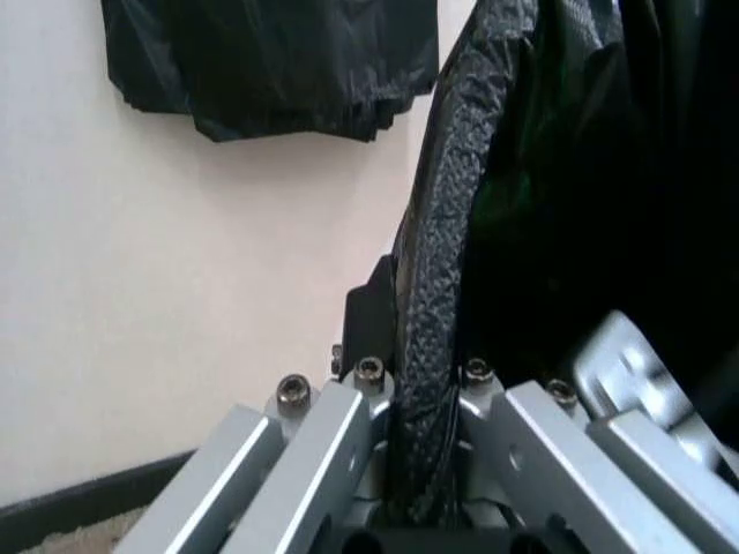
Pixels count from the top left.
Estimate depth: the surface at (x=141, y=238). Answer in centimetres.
Close to 43.1 centimetres.
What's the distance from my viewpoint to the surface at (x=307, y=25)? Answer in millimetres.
The surface at (x=307, y=25) sits about 382 millimetres away.
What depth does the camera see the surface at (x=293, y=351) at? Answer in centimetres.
The surface at (x=293, y=351) sits about 56.7 centimetres away.
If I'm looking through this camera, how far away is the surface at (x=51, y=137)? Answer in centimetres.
About 37.0 centimetres.
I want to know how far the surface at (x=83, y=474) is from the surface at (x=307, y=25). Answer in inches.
Estimated: 19.8 inches.
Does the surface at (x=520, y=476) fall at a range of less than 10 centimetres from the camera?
yes
